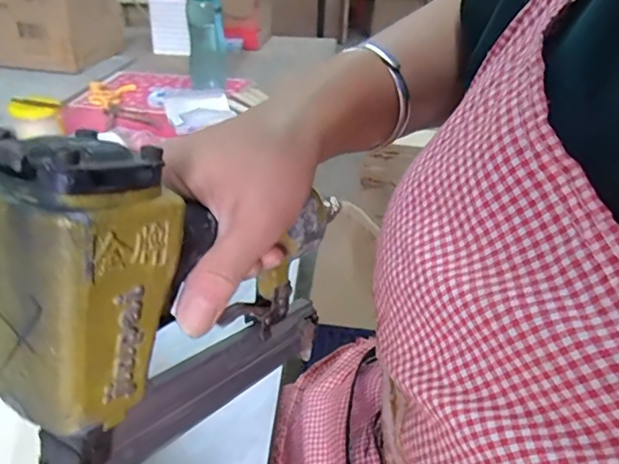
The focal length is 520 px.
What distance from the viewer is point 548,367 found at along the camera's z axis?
0.147 m

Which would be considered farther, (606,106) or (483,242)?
(483,242)

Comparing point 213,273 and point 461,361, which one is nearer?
point 461,361

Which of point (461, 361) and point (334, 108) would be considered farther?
point (334, 108)

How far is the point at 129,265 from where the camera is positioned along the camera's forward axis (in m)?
0.180

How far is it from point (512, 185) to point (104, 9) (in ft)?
4.665

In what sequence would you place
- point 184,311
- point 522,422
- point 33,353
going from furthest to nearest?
1. point 184,311
2. point 33,353
3. point 522,422

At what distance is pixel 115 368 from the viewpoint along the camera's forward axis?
0.615 feet

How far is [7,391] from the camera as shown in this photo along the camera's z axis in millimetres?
190

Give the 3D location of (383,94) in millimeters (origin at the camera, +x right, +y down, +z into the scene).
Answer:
(41, -78, 300)

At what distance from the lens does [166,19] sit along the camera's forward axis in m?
1.445

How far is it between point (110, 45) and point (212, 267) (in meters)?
1.376

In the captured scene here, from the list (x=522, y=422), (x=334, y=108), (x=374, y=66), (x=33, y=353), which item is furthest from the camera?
(x=374, y=66)

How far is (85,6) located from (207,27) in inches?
15.00

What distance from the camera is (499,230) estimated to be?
17.7cm

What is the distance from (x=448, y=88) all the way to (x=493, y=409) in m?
0.225

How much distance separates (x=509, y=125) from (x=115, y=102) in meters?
0.997

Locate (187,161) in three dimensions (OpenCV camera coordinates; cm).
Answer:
(-5.6, -3.2, 23.6)

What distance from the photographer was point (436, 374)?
18.8 centimetres

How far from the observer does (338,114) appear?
26.9cm

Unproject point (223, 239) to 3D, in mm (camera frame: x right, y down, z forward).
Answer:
(-39, 3, 234)

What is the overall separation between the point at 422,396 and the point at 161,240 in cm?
11.0

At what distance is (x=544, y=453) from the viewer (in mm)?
142
